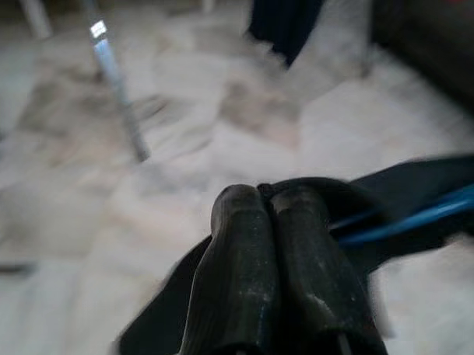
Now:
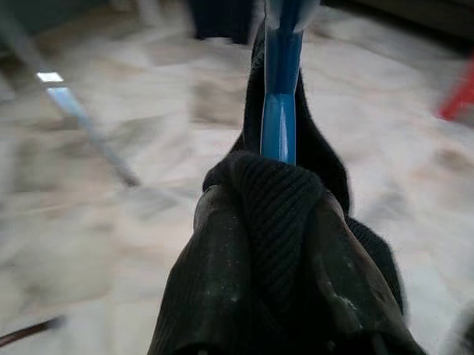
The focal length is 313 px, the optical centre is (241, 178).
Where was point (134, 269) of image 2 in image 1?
[118, 241]
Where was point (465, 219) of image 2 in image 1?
[453, 295]
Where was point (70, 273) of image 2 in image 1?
[53, 225]
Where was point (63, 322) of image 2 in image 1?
[30, 272]
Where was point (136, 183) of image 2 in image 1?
[146, 158]
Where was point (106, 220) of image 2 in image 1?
[105, 184]
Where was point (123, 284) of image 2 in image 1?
[102, 253]
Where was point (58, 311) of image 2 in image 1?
[28, 259]
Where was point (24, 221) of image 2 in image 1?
[24, 159]
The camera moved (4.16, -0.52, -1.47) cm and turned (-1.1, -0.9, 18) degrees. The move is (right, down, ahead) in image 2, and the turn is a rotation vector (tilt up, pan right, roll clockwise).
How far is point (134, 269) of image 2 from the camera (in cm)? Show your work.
Same point in image 1: (118, 241)
Lens distortion: small
Corrected for the turn = (118, 241) rotated by (1.1, 0.9, -18) degrees = (148, 268)
Disparity in x = 148 - 134 = 14 px
Pixels from centre = 148 - 241 = -93 px
Depth = (focal length × move right - pixels from centre × move ahead) / disparity = (313 × 4.16 - (-93) × (-1.47)) / 14 = (1302.08 - 136.71) / 14 = 1165.37 / 14 = 83.2 cm
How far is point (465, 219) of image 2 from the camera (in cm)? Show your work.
Same point in image 1: (453, 295)
Lens distortion: small
Corrected for the turn = (453, 295) rotated by (1.1, 0.9, -18) degrees = (484, 217)
Disparity in x = 484 - 465 = 19 px
Pixels from centre = 484 - 241 = 243 px
Depth = (focal length × move right - pixels from centre × move ahead) / disparity = (313 × 4.16 - 243 × (-1.47)) / 19 = (1302.08 - (-357.21)) / 19 = 1659.29 / 19 = 87.3 cm
